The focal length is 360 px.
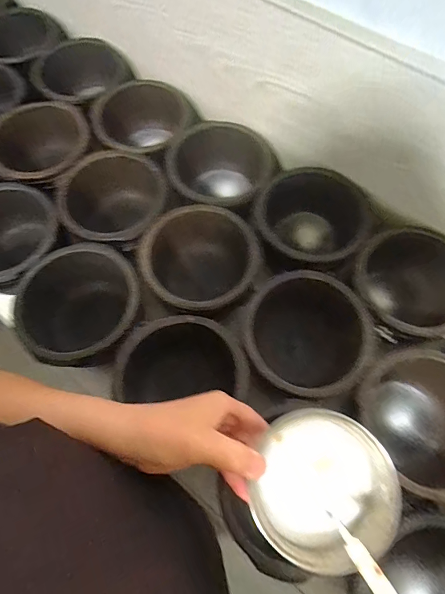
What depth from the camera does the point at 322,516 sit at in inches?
11.10

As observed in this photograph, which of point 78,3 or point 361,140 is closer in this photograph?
point 361,140

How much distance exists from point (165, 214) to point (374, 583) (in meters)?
0.411

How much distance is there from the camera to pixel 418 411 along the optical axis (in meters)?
0.435

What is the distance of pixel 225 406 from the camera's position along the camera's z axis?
301 mm

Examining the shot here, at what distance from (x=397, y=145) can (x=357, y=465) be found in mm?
347

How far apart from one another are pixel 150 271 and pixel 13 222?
0.246 meters

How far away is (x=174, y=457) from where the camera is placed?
10.46 inches

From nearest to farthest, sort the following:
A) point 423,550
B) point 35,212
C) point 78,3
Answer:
point 423,550
point 35,212
point 78,3

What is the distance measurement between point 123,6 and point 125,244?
1.089 ft

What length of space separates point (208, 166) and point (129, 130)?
152 mm

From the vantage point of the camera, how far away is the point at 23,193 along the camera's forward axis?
485 millimetres

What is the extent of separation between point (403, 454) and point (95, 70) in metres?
0.722

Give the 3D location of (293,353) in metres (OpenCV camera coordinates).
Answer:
(0.094, 0.075, 0.471)

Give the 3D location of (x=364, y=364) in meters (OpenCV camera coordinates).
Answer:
(0.153, 0.073, 0.386)

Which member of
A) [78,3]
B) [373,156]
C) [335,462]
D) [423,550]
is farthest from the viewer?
[78,3]

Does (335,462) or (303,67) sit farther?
(303,67)

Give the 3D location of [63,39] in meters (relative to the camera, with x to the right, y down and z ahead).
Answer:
(-0.257, -0.416, 0.576)

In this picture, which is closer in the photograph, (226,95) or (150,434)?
(150,434)

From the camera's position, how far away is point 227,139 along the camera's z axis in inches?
21.26

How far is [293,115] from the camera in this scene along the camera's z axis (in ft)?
1.536

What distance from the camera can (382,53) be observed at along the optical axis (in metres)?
0.347

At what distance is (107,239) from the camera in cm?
45.4
